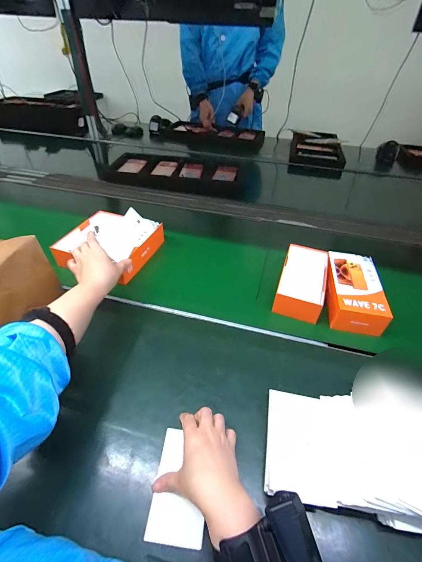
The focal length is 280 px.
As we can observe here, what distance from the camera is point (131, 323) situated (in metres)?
0.524

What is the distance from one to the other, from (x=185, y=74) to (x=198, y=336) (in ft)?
4.735

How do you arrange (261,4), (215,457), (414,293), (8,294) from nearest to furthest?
(215,457) < (8,294) < (414,293) < (261,4)

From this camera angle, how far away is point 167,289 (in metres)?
0.637

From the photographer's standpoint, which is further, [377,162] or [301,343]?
[377,162]

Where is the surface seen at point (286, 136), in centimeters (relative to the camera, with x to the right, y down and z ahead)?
(40.3, -77.1, 151.3)

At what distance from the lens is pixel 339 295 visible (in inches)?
21.08

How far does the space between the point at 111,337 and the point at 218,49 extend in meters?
1.464

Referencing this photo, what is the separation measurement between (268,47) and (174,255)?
4.076 feet

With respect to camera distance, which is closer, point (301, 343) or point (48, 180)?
point (301, 343)

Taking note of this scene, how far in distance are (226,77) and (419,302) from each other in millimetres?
1373

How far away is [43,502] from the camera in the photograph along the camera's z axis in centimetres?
35.4

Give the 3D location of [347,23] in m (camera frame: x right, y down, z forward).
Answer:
(0.548, -1.036, 1.141)

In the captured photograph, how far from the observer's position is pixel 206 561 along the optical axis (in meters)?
0.309

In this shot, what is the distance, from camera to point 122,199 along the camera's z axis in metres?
0.923

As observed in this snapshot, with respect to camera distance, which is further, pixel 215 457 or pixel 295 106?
pixel 295 106

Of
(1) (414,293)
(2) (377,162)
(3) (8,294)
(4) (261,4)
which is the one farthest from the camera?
(2) (377,162)

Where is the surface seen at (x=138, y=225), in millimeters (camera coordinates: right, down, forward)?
(-169, -130, 659)

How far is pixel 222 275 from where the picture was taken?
664 millimetres

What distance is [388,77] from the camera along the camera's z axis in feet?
4.059

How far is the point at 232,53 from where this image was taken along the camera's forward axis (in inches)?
52.77

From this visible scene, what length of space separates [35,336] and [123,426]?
187mm

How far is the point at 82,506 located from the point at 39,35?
2.849 meters
